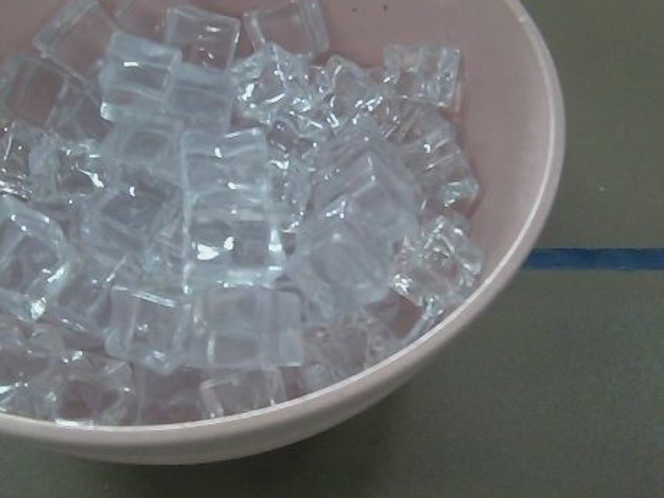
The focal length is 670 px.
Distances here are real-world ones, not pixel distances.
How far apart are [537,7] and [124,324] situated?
28.3 centimetres

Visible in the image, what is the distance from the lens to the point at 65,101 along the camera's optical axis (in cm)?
22.3

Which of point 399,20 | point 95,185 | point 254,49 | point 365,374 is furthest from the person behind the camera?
point 254,49

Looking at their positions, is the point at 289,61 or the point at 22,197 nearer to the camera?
the point at 22,197

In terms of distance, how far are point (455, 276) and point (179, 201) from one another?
3.23 inches

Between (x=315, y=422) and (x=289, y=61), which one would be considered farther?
(x=289, y=61)

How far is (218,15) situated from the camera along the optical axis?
0.852 feet

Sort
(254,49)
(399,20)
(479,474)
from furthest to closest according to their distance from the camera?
(254,49), (399,20), (479,474)

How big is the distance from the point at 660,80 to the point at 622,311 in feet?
0.44

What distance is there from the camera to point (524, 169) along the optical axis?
184 mm

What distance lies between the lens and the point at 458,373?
23.7 cm

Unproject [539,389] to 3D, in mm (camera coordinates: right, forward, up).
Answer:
(72, 235, -49)

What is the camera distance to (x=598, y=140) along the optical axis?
304mm

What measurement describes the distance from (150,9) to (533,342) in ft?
0.61

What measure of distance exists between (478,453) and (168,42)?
0.18 meters

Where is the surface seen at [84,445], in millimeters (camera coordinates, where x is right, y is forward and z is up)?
(-46, 123, -37)

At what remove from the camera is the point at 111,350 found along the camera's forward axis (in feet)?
0.55

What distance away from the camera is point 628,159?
0.979 feet

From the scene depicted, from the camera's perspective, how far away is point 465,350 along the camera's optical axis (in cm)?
24.2

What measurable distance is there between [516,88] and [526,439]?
11.3cm

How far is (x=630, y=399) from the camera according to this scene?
0.768ft

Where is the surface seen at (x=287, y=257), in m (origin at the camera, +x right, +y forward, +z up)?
(-0.012, 0.188, -0.002)

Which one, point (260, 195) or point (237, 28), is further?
point (237, 28)
